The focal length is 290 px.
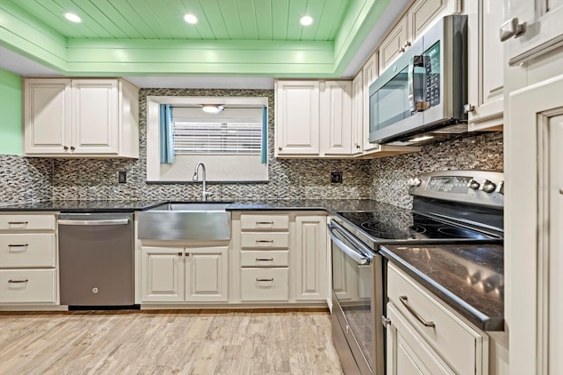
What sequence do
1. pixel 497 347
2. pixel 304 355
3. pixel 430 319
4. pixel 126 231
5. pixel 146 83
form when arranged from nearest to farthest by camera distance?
pixel 497 347, pixel 430 319, pixel 304 355, pixel 126 231, pixel 146 83

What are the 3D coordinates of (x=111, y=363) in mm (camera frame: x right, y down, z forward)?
(-1057, 1090, 1832)

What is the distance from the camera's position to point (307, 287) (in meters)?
2.54

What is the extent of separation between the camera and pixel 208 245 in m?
2.50

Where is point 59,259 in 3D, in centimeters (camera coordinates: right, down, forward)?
(-186, 61, 247)

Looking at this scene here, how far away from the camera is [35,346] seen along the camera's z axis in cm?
202

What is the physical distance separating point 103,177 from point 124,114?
743mm

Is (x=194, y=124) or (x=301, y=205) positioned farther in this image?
(x=194, y=124)

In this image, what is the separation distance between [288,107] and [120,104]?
1.57 meters

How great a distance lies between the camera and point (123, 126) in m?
2.79

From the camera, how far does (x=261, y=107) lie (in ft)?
11.0

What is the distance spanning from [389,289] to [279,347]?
1.23 m

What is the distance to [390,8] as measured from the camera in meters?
1.67

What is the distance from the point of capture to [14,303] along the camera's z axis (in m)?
2.47

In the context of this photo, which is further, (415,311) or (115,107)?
(115,107)

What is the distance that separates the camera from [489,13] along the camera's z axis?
1.00m

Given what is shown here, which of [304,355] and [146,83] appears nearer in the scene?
[304,355]

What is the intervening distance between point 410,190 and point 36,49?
3077 mm

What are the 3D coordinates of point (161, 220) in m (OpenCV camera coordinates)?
(-1.00, 0.28, 2.45)

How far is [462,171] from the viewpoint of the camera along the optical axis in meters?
1.51

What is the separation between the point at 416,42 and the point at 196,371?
7.04ft

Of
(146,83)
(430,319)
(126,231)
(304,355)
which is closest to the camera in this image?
(430,319)

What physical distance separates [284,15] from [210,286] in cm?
226
